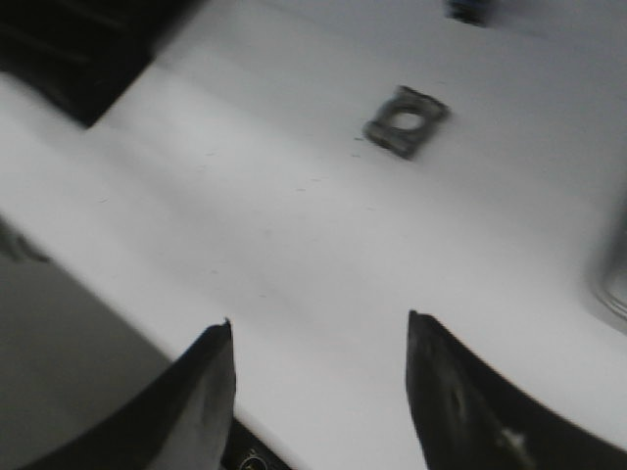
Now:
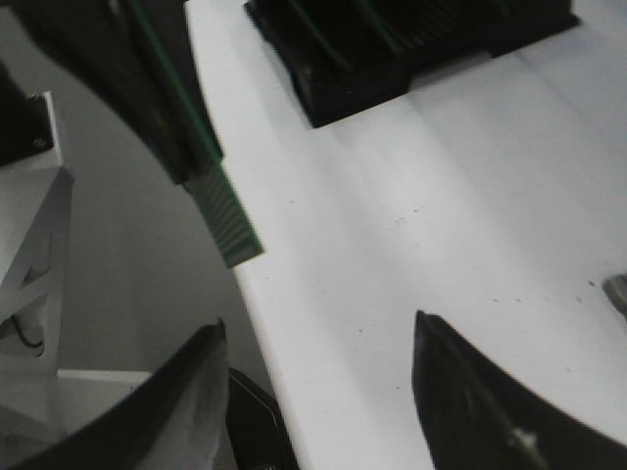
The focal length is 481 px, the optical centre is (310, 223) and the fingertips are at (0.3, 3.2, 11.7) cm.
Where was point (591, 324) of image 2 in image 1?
[370, 169]
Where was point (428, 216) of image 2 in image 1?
[223, 154]
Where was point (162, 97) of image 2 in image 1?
out of view
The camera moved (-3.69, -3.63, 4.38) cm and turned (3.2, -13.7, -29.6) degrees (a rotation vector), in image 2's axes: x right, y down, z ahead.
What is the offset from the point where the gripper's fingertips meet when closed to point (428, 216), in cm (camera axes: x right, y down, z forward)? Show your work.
Match in image 1: (223, 154)
Lens distortion: small
Without the rotation = (223, 154) rotated by (-3.2, 13.7, 29.6) degrees = (372, 176)
Disparity in x = 372 - 428 = -56 px
Pixels from centre = 372 - 310 = 62 px
Depth = (focal length * move right - pixels from centre * move ahead) / disparity = (481 * (-3.69) - 62 * 4.38) / (-56) = (-1774.89 - 271.56) / (-56) = -2046.45 / (-56) = 36.5 cm
Right of the camera = (x - centre x) * depth / focal length = (428 - 310) * 36.5 / 481 = 9.0 cm
Down from the camera = (y - centre y) * depth / focal length = (216 - 223) * 36.5 / 481 = -0.5 cm
Offset = (right, down, depth) - fingertips = (9.0, -0.5, 36.5) - (0.3, 3.2, 11.7) = (8.7, -3.7, 24.8) cm
Would closing now pinch that exact spot? no
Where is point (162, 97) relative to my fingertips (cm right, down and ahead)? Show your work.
Match in image 1: out of view, so can't triangulate
Depth ≈ 14.8 cm
Right of the camera = (x - centre x) * depth / focal length = (162 - 310) * 14.8 / 481 = -4.6 cm
Down from the camera = (y - centre y) * depth / focal length = (97 - 223) * 14.8 / 481 = -3.9 cm
Offset = (right, down, depth) - fingertips = (-4.6, -3.9, 14.8) - (0.3, 3.2, 11.7) = (-4.9, -7.1, 3.1) cm
Would closing now pinch that exact spot? no
